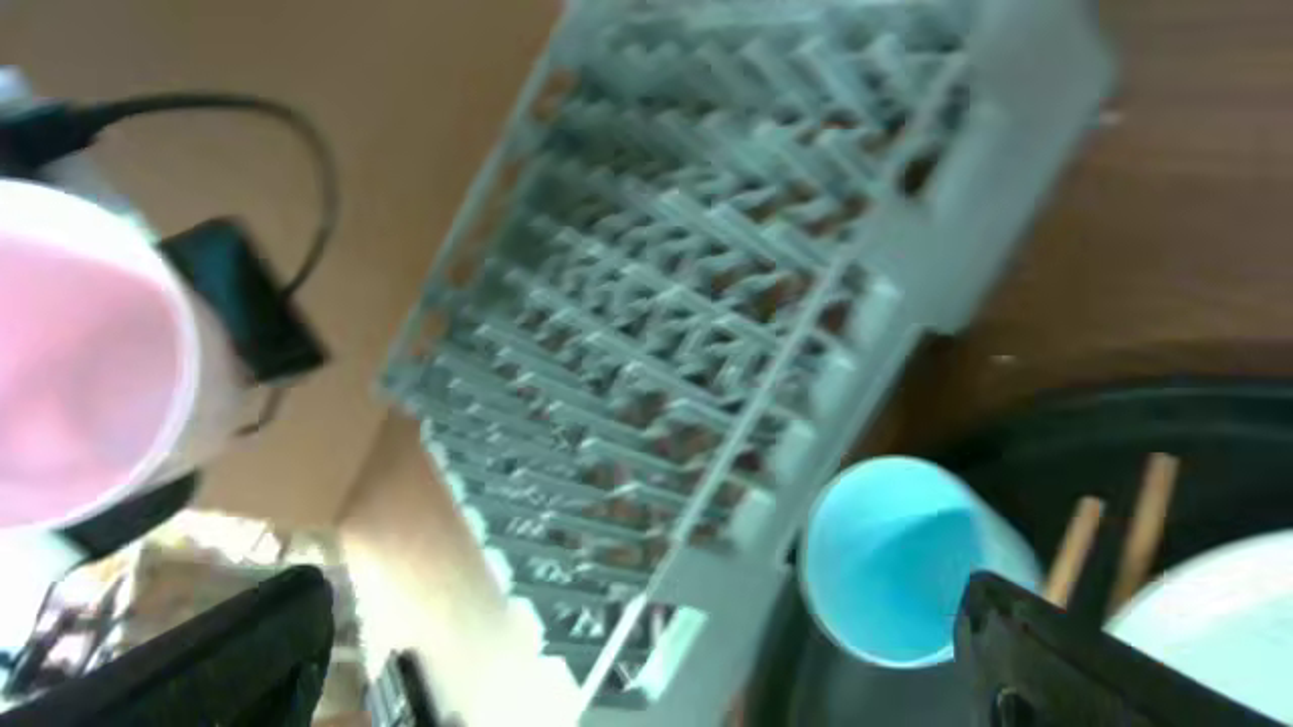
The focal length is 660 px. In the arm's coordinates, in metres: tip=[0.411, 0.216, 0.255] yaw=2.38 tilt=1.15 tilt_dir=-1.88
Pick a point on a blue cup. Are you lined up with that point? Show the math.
Blue cup: at (902, 556)
Where the gripper would land if it went straight down: (1114, 694)
Error right in the picture ≈ -0.061 m
Error up in the picture ≈ 0.058 m
Picture right, in the arm's axes = (cos(yaw), sin(yaw)) = (cos(2.38), sin(2.38)) = (-0.724, 0.690)
Picture up, in the arm's axes = (-sin(yaw), cos(yaw)) = (-0.690, -0.724)
Move = error right × picture right + error up × picture up = -0.061 × (-0.724, 0.690) + 0.058 × (-0.690, -0.724) = (0.004, -0.084) m
Target = tip + move = (0.411, 0.216) + (0.004, -0.084) = (0.415, 0.132) m
Length of the move = √(0.004² + (-0.084)²) = 0.084 m
Lined up (within 0.02 m)? 0.084 ≥ 0.02, so no
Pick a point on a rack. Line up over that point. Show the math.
Rack: at (706, 303)
Where the gripper would land if it went straight down: (1114, 694)
Error right in the picture ≈ -0.171 m
Error up in the picture ≈ 0.259 m
Picture right, in the arm's axes = (cos(yaw), sin(yaw)) = (cos(2.38), sin(2.38)) = (-0.724, 0.690)
Picture up, in the arm's axes = (-sin(yaw), cos(yaw)) = (-0.690, -0.724)
Move = error right × picture right + error up × picture up = -0.171 × (-0.724, 0.690) + 0.259 × (-0.690, -0.724) = (-0.055, -0.306) m
Target = tip + move = (0.411, 0.216) + (-0.055, -0.306) = (0.356, -0.090) m
Length of the move = √((-0.055)² + (-0.306)²) = 0.311 m
Lined up before moving (within 0.02 m)? 0.311 ≥ 0.02, so no
